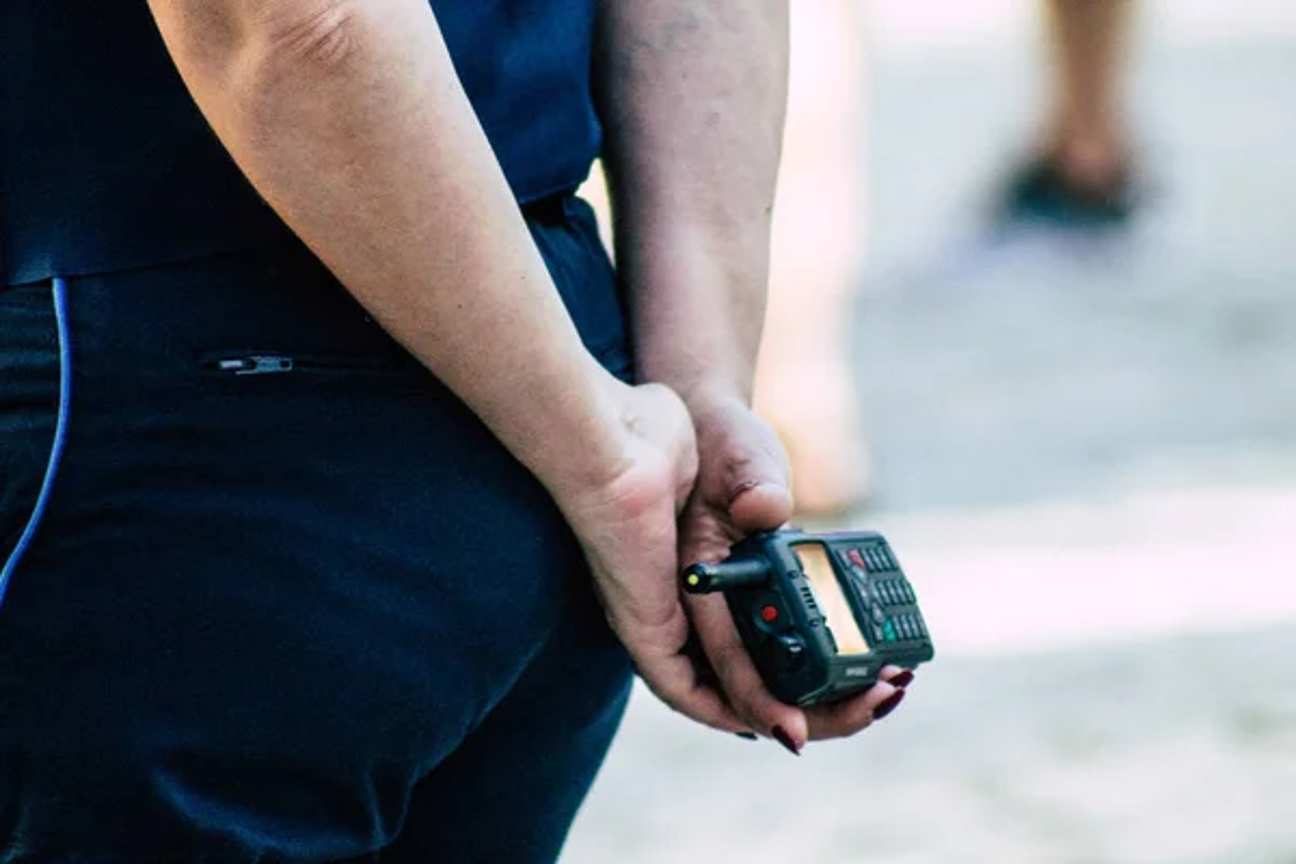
Give me the depth of the black handheld radio near (819, 610).
[1] 93 centimeters [2] 145 centimeters [3] 226 centimeters [4] 60 centimeters
2
